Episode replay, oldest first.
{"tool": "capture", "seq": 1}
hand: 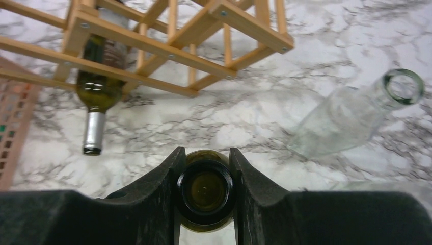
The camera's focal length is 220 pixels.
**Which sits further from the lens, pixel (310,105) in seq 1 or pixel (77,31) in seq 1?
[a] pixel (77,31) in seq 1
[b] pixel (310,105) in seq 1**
b

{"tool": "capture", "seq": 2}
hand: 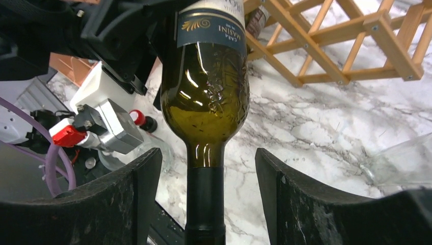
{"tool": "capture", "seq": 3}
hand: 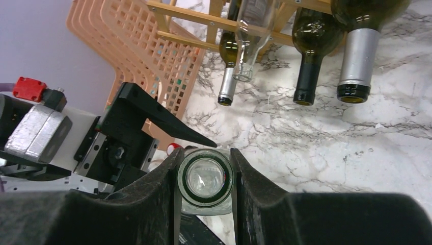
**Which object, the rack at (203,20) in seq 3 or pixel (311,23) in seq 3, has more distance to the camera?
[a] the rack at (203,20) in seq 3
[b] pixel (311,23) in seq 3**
a

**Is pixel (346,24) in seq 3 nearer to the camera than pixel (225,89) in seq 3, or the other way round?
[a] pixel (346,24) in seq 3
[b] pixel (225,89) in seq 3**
a

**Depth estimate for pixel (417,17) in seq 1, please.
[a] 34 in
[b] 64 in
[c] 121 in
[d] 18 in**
d

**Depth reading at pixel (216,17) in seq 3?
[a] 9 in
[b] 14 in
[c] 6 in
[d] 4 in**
b

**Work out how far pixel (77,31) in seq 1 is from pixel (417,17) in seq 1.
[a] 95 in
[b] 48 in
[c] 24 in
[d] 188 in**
c

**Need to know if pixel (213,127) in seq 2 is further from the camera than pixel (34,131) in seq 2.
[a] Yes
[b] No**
b

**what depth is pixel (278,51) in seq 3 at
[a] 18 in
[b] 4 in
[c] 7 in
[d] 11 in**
a

